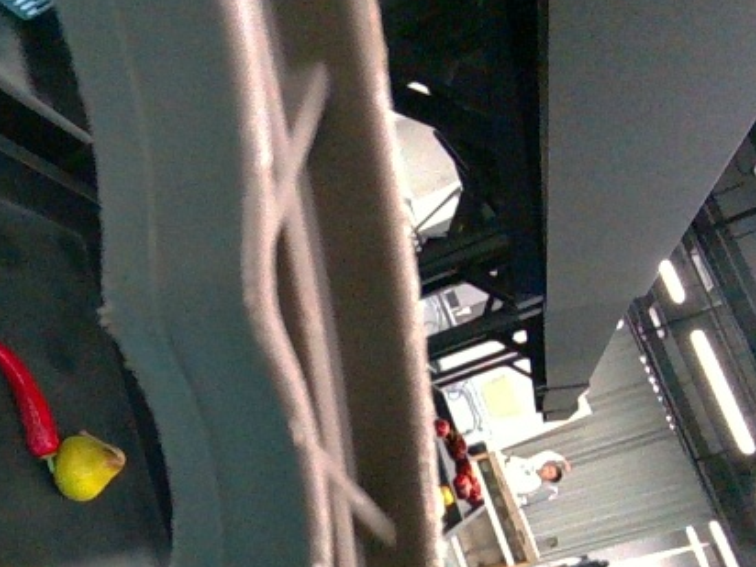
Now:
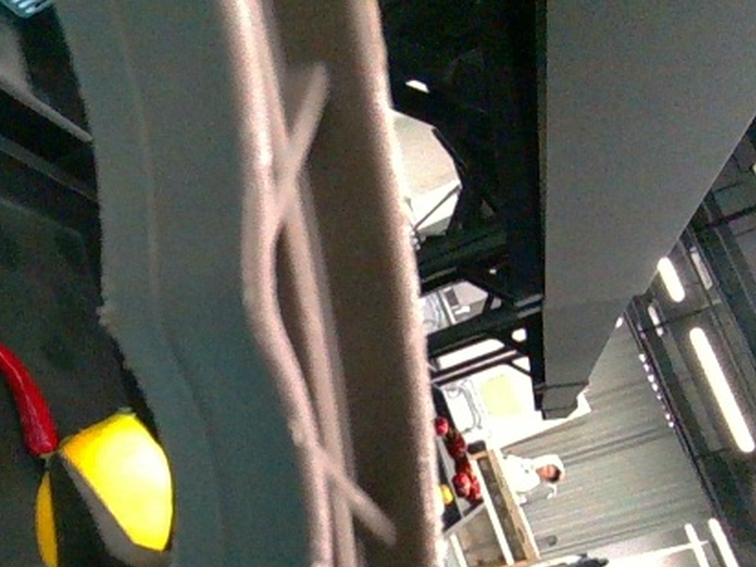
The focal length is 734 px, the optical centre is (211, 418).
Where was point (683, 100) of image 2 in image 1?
[684, 102]
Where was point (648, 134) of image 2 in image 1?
[650, 137]
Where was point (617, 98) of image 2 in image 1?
[618, 101]
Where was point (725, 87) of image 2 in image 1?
[727, 90]
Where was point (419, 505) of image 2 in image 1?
moved
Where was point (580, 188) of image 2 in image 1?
[582, 190]
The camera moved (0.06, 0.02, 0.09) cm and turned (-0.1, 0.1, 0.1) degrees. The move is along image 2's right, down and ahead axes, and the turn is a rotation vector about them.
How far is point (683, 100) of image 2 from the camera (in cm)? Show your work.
Same point in image 1: (684, 102)
Lens distortion: small
Without the rotation = (684, 102) rotated by (0.1, -0.1, -0.1) degrees = (682, 100)
Disparity in x = 682 − 683 = -1 px, too small to triangulate
Estimated depth ≈ 35.2 cm
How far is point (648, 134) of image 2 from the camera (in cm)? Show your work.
Same point in image 1: (650, 137)
Lens distortion: small
Without the rotation = (650, 137) rotated by (0.1, -0.1, -0.1) degrees = (648, 135)
Disparity in y = 135 − 134 = 1 px, too small to triangulate
Estimated depth ≈ 38.6 cm
